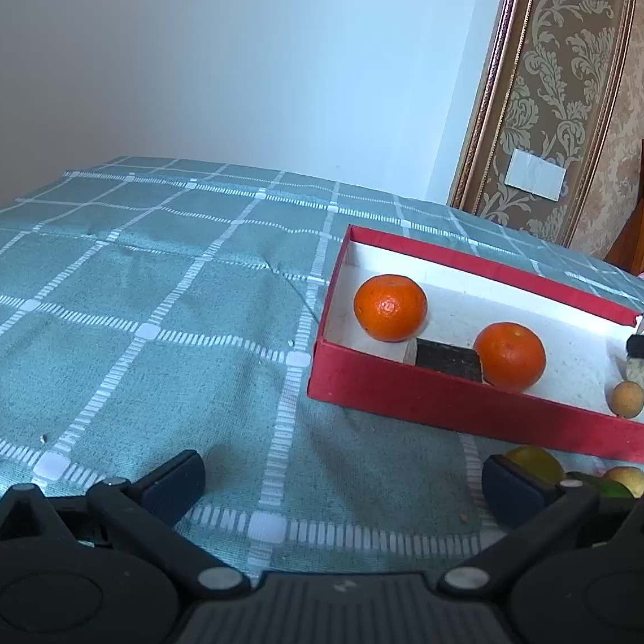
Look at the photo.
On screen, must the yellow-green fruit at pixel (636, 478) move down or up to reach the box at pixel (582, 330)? Up
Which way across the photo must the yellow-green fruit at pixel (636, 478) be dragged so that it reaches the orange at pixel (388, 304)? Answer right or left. Left
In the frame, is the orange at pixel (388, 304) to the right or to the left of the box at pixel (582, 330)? Left
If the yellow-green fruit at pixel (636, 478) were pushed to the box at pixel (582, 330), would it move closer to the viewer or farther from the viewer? Farther
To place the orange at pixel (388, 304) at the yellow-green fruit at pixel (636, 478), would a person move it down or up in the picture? Down
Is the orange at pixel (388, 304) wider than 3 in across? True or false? False
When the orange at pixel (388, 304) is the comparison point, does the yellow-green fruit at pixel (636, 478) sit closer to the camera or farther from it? Closer
